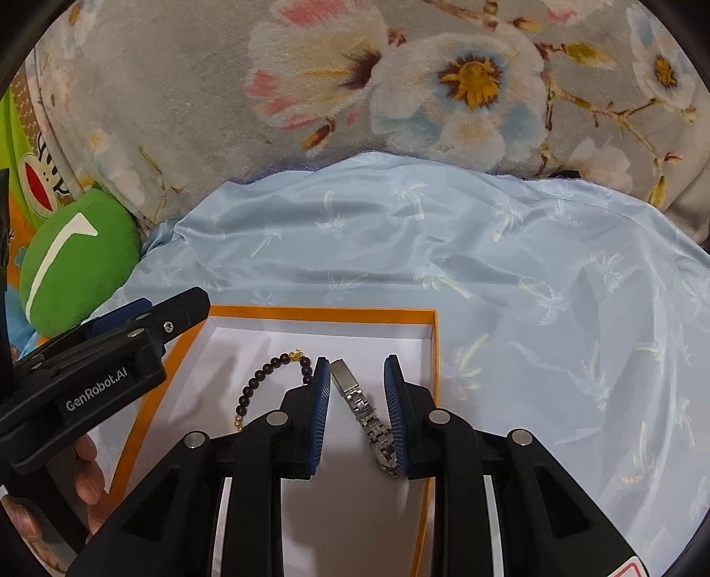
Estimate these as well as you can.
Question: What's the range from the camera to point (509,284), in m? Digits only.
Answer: 0.206

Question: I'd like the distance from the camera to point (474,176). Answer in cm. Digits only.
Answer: 24.8

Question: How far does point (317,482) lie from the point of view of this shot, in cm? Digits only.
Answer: 13.7

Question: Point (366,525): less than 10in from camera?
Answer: Yep

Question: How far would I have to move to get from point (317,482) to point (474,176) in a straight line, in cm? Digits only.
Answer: 29.9

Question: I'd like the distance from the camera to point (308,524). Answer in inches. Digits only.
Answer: 4.6

